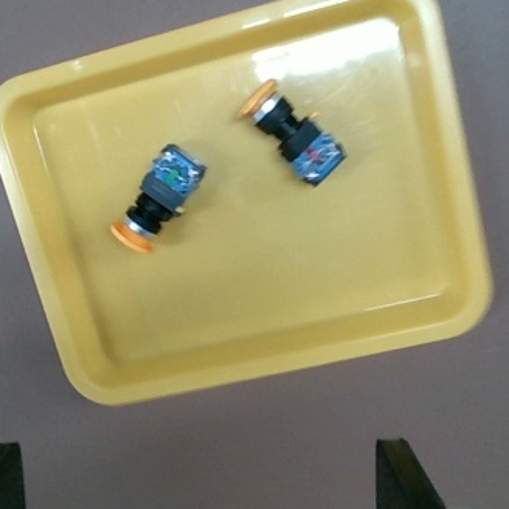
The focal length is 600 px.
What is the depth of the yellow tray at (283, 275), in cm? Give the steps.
True size ≈ 32.9 cm
Opposite edges: (30, 261), (462, 141)
Size in pixels = √((462 − 30)² + (261 − 141)²) = 448 px
Distance from the camera = focal length × true size ÷ size in pixels = 600 × 32.9 ÷ 448 = 44.1 cm
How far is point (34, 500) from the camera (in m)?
0.538
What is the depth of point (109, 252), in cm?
48.4
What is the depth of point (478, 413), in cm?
48.1
